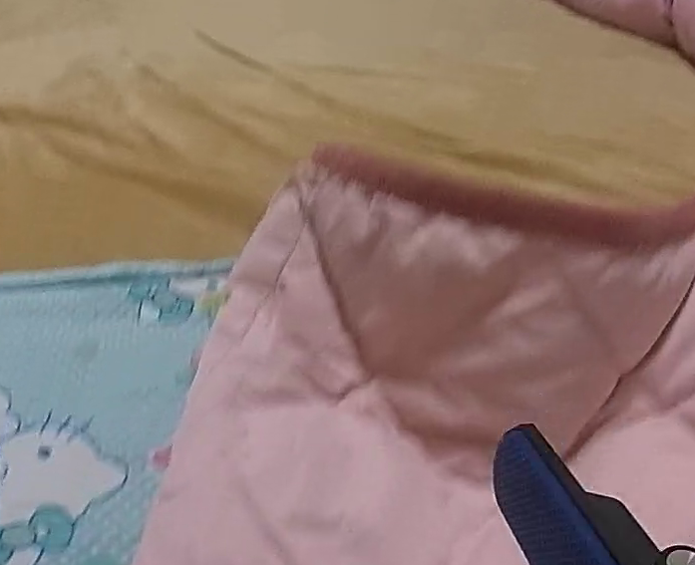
depth reading for the surface at (430, 414) = 20.5 cm.
depth reading for the surface at (335, 119) = 59.2 cm.
depth reading for the surface at (84, 327) = 33.7 cm.
depth reading for the surface at (232, 120) = 56.3 cm.
depth reading for the surface at (67, 150) = 49.8 cm.
